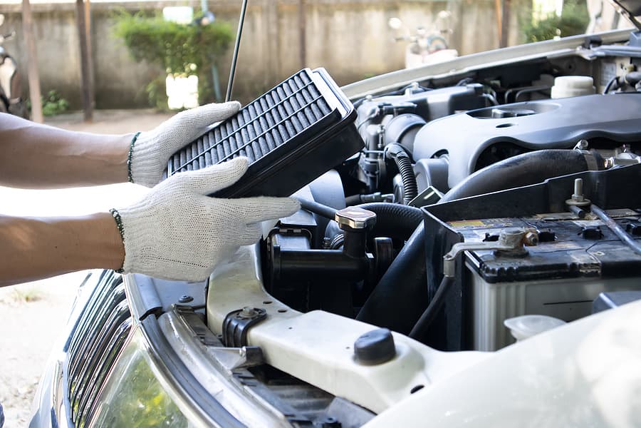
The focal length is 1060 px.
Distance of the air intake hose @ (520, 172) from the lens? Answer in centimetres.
The depth is 130.6 centimetres.
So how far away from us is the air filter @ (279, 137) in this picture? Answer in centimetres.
128.7 centimetres.
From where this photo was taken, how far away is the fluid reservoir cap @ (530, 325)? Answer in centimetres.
Approximately 96.5 centimetres.
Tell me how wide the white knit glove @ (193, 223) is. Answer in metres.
I'd put it at 0.120 metres.
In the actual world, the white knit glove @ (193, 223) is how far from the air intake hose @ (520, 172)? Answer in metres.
Roughly 0.406 metres in a straight line.
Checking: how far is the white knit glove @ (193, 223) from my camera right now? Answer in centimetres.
Roughly 123.1 centimetres.
